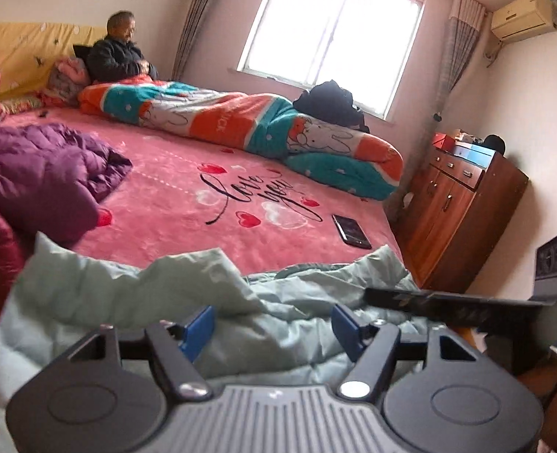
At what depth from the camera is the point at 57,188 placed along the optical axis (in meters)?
0.234

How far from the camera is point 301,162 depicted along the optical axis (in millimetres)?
906

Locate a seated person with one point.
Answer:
[119, 59]

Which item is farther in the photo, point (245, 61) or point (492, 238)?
point (245, 61)

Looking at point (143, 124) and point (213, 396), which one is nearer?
point (213, 396)

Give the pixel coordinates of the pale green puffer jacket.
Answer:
(122, 285)

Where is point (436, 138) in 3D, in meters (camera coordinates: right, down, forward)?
(1.164, -0.670, 1.707)

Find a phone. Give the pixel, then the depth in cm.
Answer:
(351, 230), 57.4 cm

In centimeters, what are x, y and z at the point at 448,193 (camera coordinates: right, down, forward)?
(100.7, -21.6, 139.3)

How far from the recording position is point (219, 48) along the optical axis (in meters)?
2.183

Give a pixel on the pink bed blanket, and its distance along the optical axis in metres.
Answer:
(188,222), 0.425 metres

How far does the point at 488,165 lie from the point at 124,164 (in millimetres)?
1458

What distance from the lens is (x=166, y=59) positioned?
2.234 meters

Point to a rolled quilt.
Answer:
(261, 122)

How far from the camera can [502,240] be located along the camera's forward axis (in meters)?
1.098

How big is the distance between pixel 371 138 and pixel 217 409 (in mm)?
950

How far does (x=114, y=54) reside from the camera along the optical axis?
1115 mm

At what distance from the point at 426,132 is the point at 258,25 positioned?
5.867ft

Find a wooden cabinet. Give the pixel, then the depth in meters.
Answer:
[456,204], 1.261 meters

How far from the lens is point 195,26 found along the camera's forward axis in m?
2.078

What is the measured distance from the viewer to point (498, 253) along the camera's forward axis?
1108mm

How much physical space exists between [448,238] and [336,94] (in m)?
0.914
